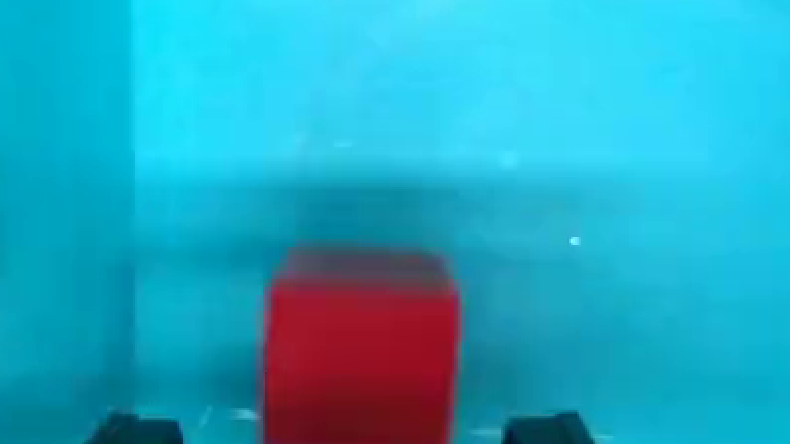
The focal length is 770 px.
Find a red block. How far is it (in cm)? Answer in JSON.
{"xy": [361, 359], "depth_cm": 21.5}
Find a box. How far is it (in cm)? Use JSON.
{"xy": [12, 62], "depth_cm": 18.7}
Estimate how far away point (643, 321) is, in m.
0.263
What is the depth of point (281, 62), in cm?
24.9
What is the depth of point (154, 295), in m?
0.264
